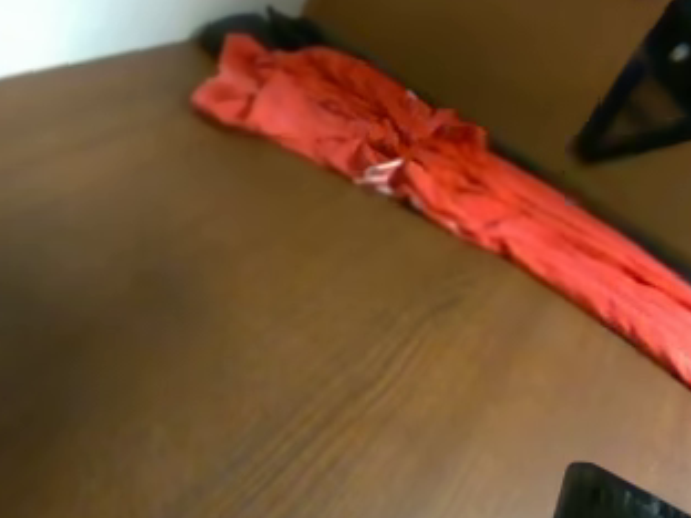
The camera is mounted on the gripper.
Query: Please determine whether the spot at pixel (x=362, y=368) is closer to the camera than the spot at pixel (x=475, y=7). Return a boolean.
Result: true
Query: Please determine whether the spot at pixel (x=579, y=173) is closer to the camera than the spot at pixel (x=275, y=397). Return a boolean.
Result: false
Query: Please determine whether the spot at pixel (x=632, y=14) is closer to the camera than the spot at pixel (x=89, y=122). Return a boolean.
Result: false
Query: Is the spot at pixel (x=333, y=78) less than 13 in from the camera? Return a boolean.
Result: false
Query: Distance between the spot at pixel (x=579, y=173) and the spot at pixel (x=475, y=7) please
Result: about 9.8 in
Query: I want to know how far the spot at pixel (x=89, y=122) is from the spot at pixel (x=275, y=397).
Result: about 12.2 in
